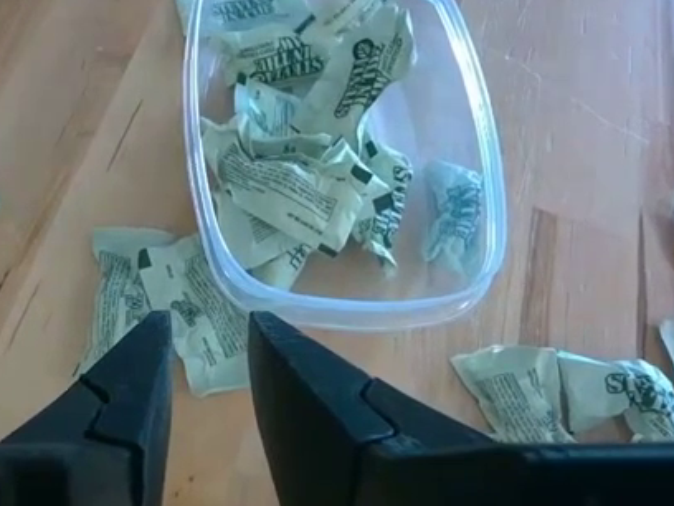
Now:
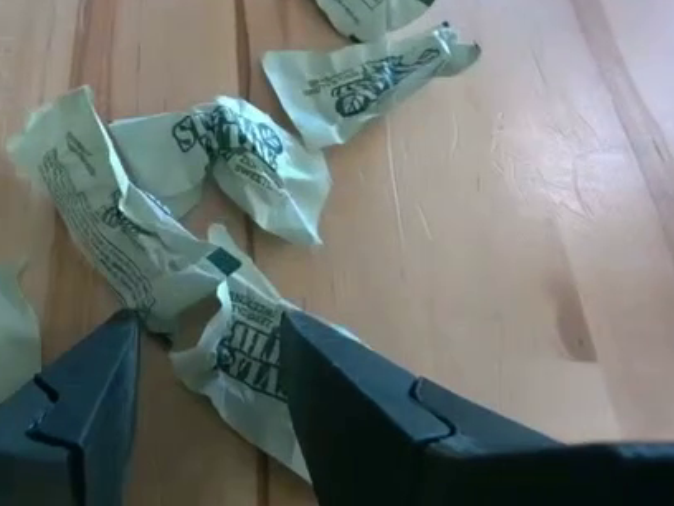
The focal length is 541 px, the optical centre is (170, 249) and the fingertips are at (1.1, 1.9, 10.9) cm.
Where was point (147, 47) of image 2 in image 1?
[574, 294]
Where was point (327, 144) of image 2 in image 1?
out of view
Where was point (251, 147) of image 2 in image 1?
[667, 413]
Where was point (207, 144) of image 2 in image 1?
[632, 396]
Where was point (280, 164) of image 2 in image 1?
out of view
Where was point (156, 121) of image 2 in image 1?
[593, 366]
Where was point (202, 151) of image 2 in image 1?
[626, 398]
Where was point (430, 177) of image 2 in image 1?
out of view
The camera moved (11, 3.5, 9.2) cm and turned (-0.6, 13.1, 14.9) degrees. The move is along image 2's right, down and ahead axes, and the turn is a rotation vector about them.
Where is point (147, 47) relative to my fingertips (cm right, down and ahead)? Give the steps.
Same point in image 1: (574, 294)
Lens distortion: small
Without the rotation = (574, 294) rotated by (0.6, -13.1, -14.9) degrees = (406, 206)
Parallax in x = 406 − 147 = 259 px
Pixels from centre = 406 − 170 = 236 px
Depth = (focal length × move right − pixels from centre × move ahead) ÷ parallax = (541 × 11 − 236 × 9.2) ÷ 259 = (5951 − 2171.2) ÷ 259 = 3779.8 ÷ 259 = 14.6 cm
Right of the camera = (x − centre x) × depth ÷ focal length = (147 − 170) × 14.6 ÷ 541 = -0.6 cm
Down from the camera = (y − centre y) × depth ÷ focal length = (47 − 249) × 14.6 ÷ 541 = -5.5 cm
Offset = (right, down, depth) − fingertips = (-0.6, -5.5, 14.6) − (1.1, 1.9, 10.9) = (-1.7, -7.4, 3.7) cm
Would the fingertips close on that exact spot? no
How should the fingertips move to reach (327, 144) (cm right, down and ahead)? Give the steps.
Same point in image 1: out of view, so can't triangulate
Depth by eye ≈ 13.3 cm
Right of the camera = (x − centre x) × depth ÷ focal length = (327 − 170) × 13.3 ÷ 541 = 3.9 cm
Down from the camera = (y − centre y) × depth ÷ focal length = (144 − 249) × 13.3 ÷ 541 = -2.6 cm
Offset = (right, down, depth) − fingertips = (3.9, -2.6, 13.3) − (1.1, 1.9, 10.9) = (2.8, -4.5, 2.4) cm
Would the fingertips close on that exact spot? no
